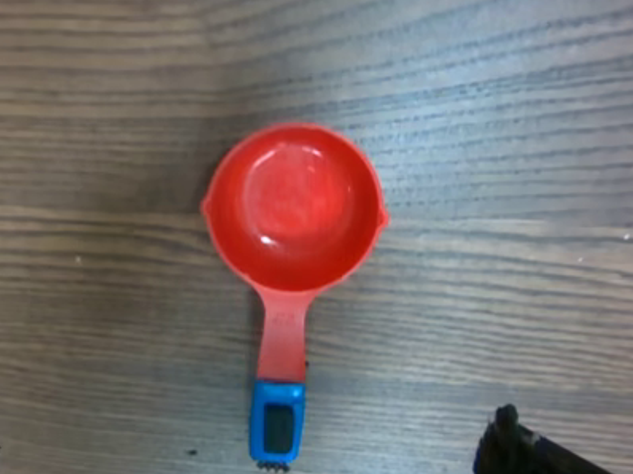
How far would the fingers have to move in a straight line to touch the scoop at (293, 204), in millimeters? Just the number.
135

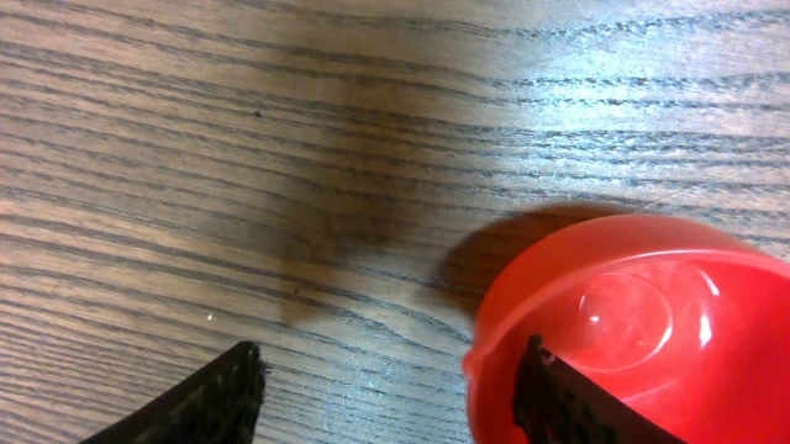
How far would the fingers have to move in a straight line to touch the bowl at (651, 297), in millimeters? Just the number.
61

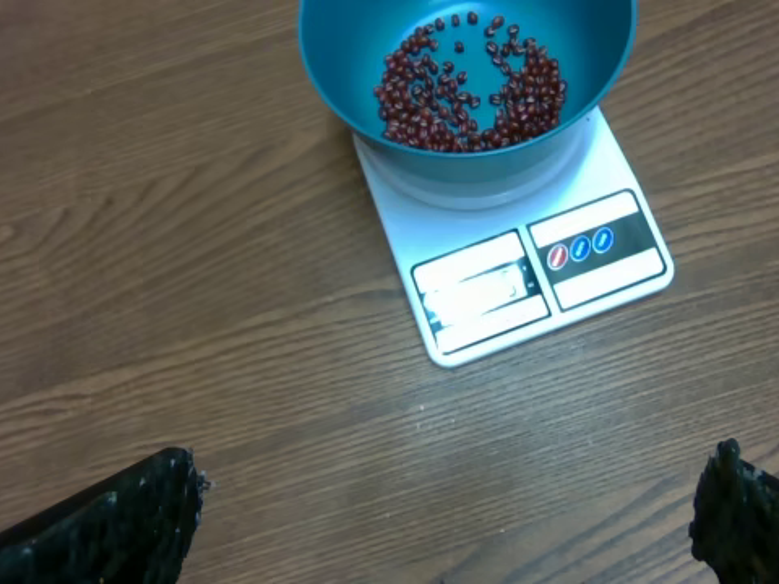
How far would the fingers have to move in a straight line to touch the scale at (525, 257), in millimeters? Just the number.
223

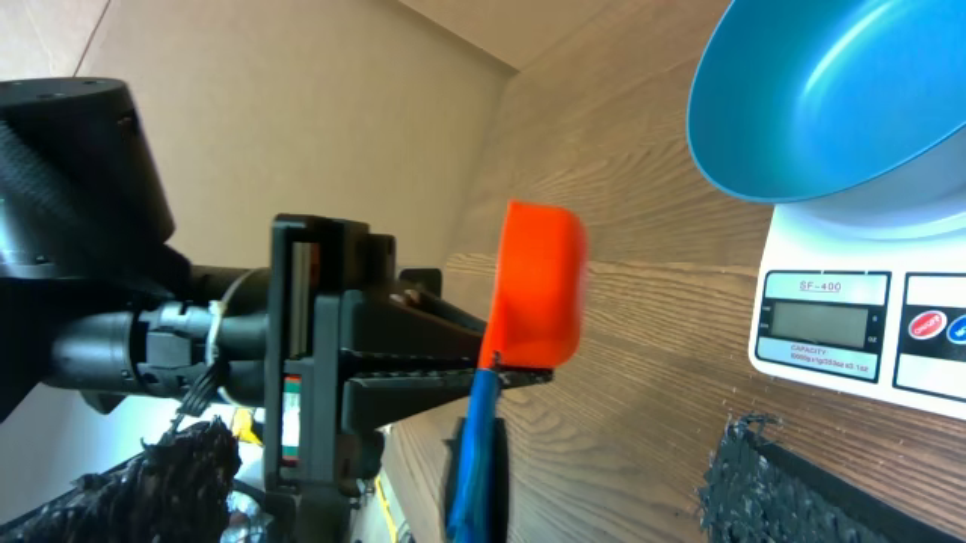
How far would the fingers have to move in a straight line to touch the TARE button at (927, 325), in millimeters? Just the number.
244

